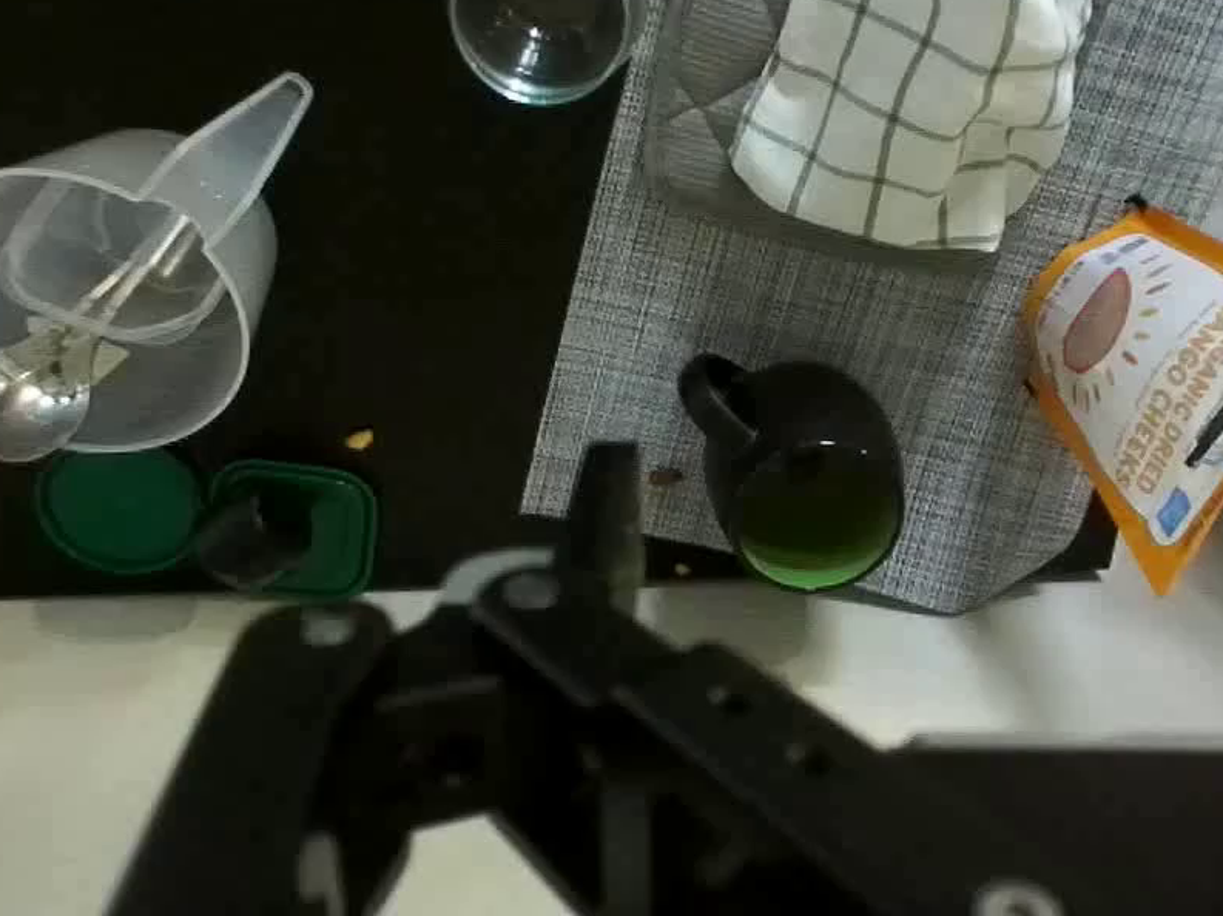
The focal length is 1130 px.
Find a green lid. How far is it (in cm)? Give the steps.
Position in the image: (111, 497)
Edge pixels: (39, 516), (198, 510)
Size in pixels = √((198 - 39)² + (516 - 510)²) = 159 px
Actual size ≈ 8.6 cm
Depth = focal length · actual size / size in pixels = 1130 · 8.6 / 159 = 61.1 cm
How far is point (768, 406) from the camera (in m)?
0.572
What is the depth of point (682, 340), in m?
0.626
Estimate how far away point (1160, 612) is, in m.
0.709
